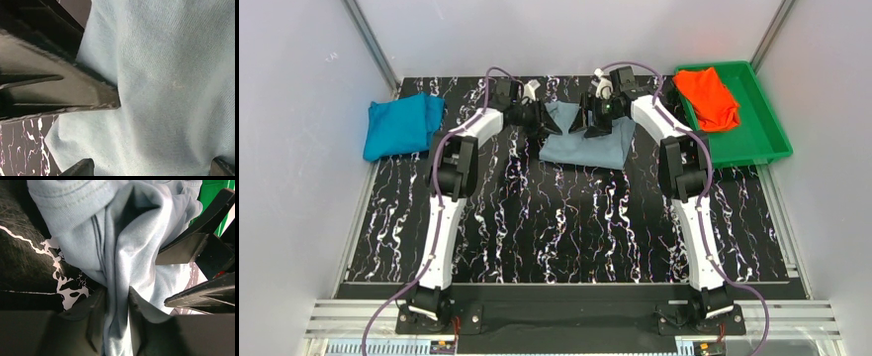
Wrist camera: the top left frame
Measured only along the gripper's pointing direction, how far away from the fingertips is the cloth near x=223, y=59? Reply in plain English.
Counting only the direction the gripper points, the cloth near x=223, y=59 is ahead of the jaw tips by 1.8 cm.
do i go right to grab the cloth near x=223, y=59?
Yes
